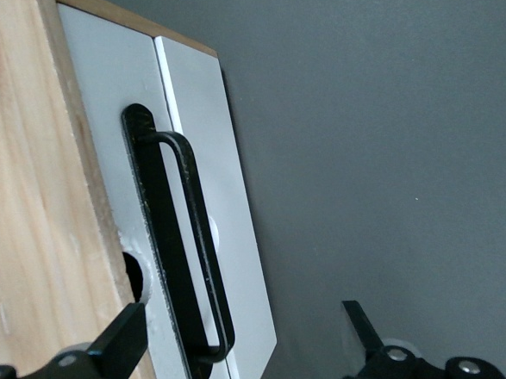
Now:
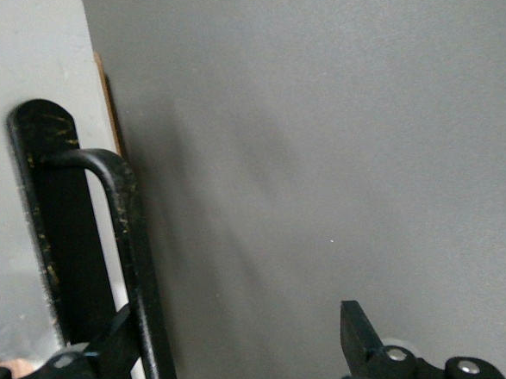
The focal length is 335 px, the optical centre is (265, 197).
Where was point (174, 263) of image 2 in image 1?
[277, 224]
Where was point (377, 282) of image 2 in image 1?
[457, 234]
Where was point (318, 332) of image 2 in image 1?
[403, 278]
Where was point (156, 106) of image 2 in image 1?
[265, 93]
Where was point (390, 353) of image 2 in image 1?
on the gripper
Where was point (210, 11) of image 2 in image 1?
[315, 13]
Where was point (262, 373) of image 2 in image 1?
hidden
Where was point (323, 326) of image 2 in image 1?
[408, 272]
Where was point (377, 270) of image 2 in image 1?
[456, 223]
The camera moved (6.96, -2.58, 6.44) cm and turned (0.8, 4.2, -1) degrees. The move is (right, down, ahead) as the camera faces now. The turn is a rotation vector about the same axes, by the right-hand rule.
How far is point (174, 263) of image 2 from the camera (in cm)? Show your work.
Match in image 1: (277, 224)
Lens distortion: small
Corrected for the turn = (277, 224) rotated by (-0.8, -4.2, 1) degrees = (252, 229)
Shift in x = 252 - 174 = 78 px
Pixels from centre = 252 - 265 = -13 px
Depth = (focal length * move right - pixels from centre * move ahead) / shift = (335 * 6.96 - (-13) * 6.44) / 78 = (2331.6 - (-83.72)) / 78 = 2415.32 / 78 = 31.0 cm
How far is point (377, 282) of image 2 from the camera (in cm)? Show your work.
Match in image 1: (457, 234)
Lens distortion: small
Corrected for the turn = (457, 234) rotated by (-0.8, -4.2, 1) degrees = (425, 240)
Shift in x = 425 - 377 = 48 px
Pixels from centre = 425 - 265 = 160 px
Depth = (focal length * move right - pixels from centre * move ahead) / shift = (335 * 6.96 - 160 * 6.44) / 48 = (2331.6 - 1030.4) / 48 = 1301.2 / 48 = 27.1 cm
